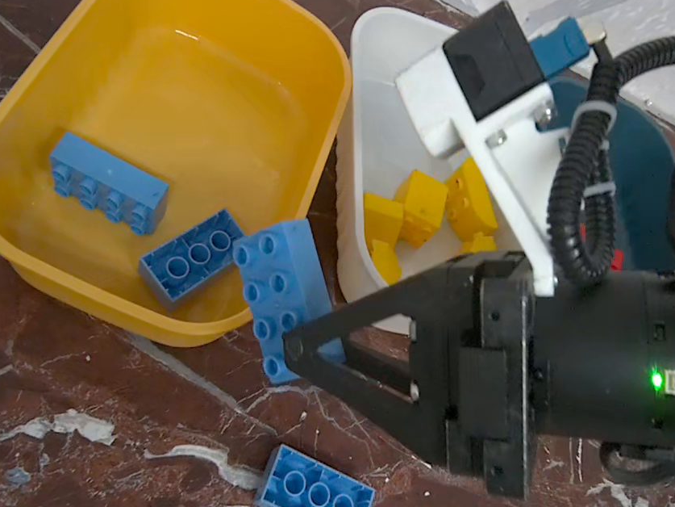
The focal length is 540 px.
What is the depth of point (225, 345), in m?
0.349
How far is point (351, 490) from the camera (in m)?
0.333
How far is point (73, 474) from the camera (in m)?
0.289
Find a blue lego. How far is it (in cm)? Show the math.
Position in the image: (278, 258)
Edges: (252, 311), (327, 290)
Apparent span = √((327 - 252)² + (311 - 290)²) = 78 px
Real span ≈ 3.4 cm
Depth = focal length · real span / apparent span = 540 · 3.4 / 78 = 23.5 cm
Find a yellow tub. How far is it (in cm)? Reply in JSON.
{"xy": [187, 69], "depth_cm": 40.5}
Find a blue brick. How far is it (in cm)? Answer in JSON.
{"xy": [310, 493], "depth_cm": 31.4}
